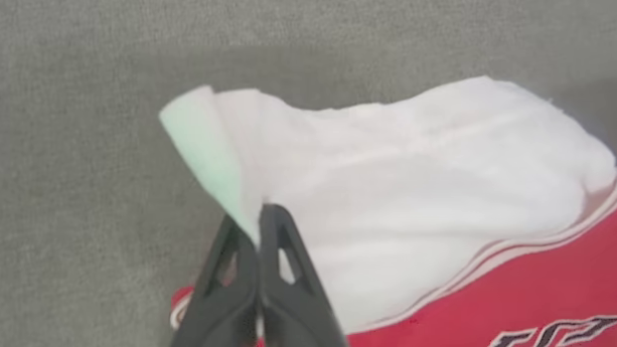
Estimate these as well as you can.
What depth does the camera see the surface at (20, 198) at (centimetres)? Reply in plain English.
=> Roughly 21.5 cm from the viewpoint.
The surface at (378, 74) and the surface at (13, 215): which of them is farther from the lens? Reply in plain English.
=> My answer is the surface at (378, 74).
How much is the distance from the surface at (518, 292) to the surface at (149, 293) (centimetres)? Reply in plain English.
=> About 18.4 cm, straight-line.
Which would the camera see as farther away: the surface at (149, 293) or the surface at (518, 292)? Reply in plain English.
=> The surface at (518, 292), I'd say.
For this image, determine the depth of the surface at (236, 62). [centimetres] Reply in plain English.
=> I'd estimate 25.0 cm.
